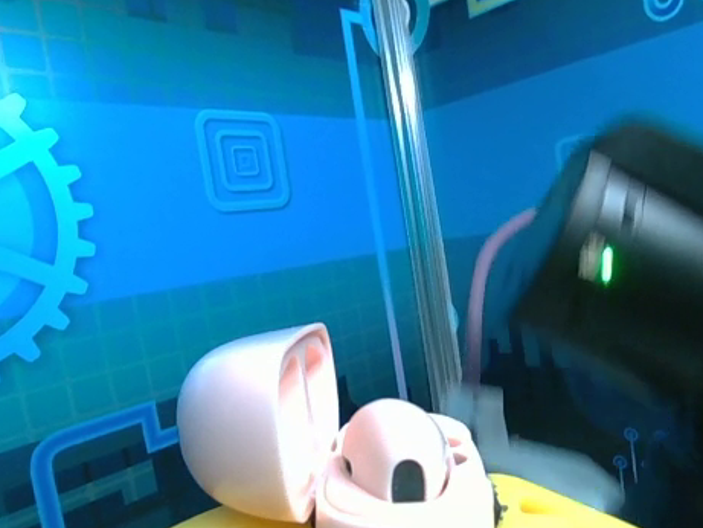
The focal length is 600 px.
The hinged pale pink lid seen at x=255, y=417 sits 68 mm from the camera.
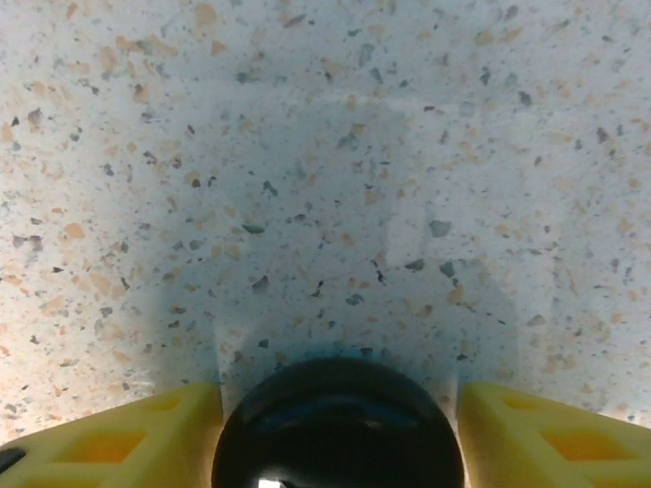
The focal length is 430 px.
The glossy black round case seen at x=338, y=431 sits 75 mm from the camera.
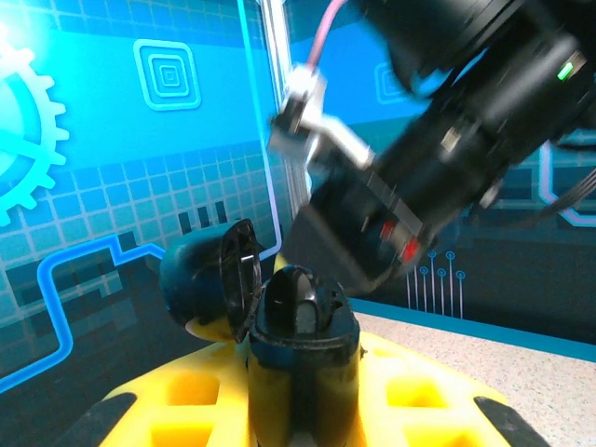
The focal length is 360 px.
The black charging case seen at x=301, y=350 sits 60 mm from the camera.
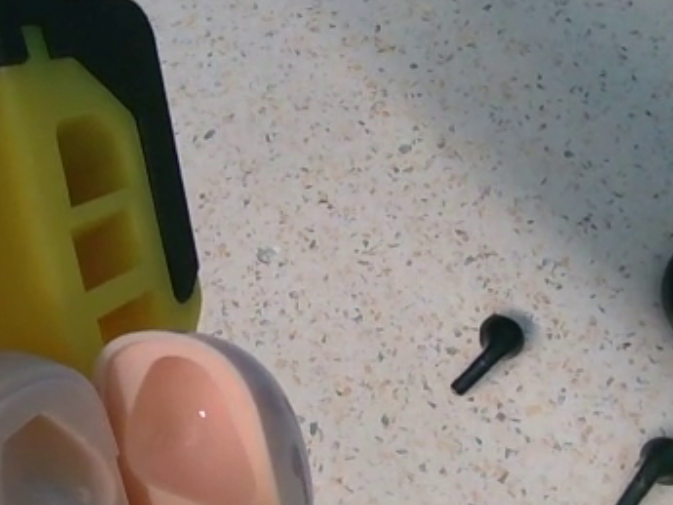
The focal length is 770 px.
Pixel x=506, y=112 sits 315 mm from the camera.
